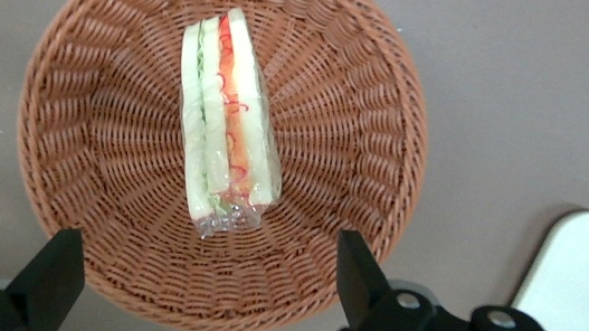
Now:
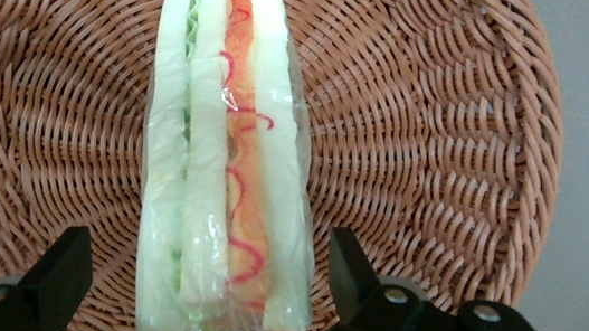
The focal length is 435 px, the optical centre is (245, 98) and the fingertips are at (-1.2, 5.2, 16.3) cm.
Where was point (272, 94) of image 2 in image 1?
[247, 93]
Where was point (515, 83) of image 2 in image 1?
[392, 73]
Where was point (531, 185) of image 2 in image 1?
[409, 133]
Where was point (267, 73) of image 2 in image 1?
[243, 82]
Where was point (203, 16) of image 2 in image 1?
[206, 53]
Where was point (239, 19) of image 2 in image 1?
[226, 53]
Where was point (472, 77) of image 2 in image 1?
[372, 72]
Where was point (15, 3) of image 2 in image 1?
[92, 56]
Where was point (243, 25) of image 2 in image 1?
[228, 56]
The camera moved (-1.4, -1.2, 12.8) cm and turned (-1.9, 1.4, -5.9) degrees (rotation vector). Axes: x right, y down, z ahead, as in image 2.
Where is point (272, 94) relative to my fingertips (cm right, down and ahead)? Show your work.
Same point in image 1: (247, 93)
Lens distortion: small
With the camera's turn undone = (247, 93) rotated by (1.9, -1.4, 5.9) degrees = (238, 78)
Parallax in x = 238 - 272 = -34 px
Pixels from centre = 238 - 245 = -7 px
Depth = (focal length * move right - pixels from centre * move ahead) / parallax = (435 * (-1.4) - (-7) * 12.8) / (-34) = (-609 - (-89.6)) / (-34) = -519.4 / (-34) = 15.3 cm
Right of the camera = (x - centre x) * depth / focal length = (272 - 245) * 15.3 / 435 = 0.9 cm
Down from the camera = (y - centre y) * depth / focal length = (94 - 98) * 15.3 / 435 = -0.1 cm
From the fingertips = (right, down, depth) - fingertips = (0.9, -0.1, 15.3) - (-1.2, 5.2, 16.3) = (2.1, -5.3, -1.0) cm
Between the fingers? no
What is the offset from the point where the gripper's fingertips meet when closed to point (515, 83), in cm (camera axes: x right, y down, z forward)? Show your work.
Same point in image 1: (392, 73)
Lens distortion: small
With the camera's turn undone = (392, 73) rotated by (1.9, -1.4, 5.9) degrees = (383, 73)
Parallax in x = 383 - 515 = -132 px
Pixels from centre = 383 - 245 = 138 px
Depth = (focal length * move right - pixels from centre * move ahead) / parallax = (435 * (-1.4) - 138 * 12.8) / (-132) = (-609 - 1766.4) / (-132) = -2375.4 / (-132) = 18.0 cm
Right of the camera = (x - centre x) * depth / focal length = (515 - 245) * 18.0 / 435 = 11.2 cm
Down from the camera = (y - centre y) * depth / focal length = (83 - 98) * 18.0 / 435 = -0.6 cm
From the fingertips = (right, down, depth) - fingertips = (11.2, -0.6, 18.0) - (-1.2, 5.2, 16.3) = (12.4, -5.8, 1.7) cm
Between the fingers? no
